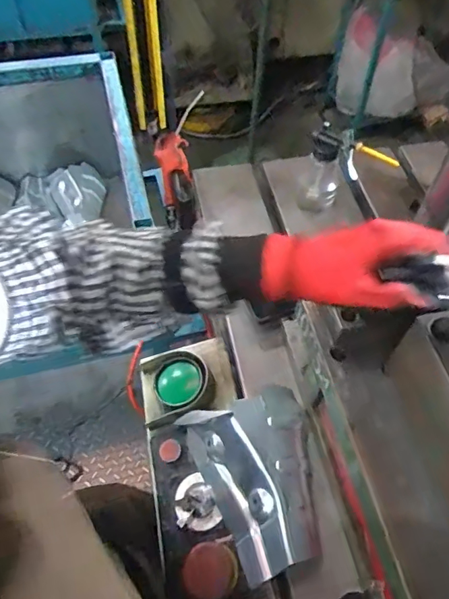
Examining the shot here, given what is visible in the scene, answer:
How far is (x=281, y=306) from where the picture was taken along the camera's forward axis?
0.668m

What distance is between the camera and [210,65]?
253.5 cm

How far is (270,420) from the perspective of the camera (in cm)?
57.0

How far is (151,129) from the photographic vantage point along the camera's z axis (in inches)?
37.56

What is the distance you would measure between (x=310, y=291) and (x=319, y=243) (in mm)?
38

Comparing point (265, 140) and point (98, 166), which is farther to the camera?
point (265, 140)

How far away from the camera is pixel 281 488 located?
532mm

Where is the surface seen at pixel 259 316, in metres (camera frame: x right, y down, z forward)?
(0.049, 0.024, 0.675)

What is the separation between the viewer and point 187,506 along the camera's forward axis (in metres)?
0.582

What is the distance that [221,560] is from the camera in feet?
1.797

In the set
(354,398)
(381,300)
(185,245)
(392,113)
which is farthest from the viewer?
(392,113)

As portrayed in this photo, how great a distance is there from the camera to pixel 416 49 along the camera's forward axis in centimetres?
239.1

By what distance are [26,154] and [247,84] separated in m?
1.626

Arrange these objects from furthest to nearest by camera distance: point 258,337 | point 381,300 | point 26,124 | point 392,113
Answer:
point 392,113
point 26,124
point 258,337
point 381,300

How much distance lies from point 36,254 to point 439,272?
0.977 feet

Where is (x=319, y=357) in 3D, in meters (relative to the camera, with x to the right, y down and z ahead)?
(0.111, 0.068, 0.553)

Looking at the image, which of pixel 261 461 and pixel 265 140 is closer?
pixel 261 461

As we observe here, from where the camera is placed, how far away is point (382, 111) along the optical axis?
259.5cm

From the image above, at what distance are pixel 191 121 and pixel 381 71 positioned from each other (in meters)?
1.065

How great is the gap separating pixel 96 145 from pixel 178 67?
1.446 m

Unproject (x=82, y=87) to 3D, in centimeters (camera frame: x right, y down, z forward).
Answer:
(-36.3, -54.3, 121.2)

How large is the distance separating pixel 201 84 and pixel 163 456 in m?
2.438

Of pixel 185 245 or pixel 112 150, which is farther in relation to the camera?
pixel 112 150
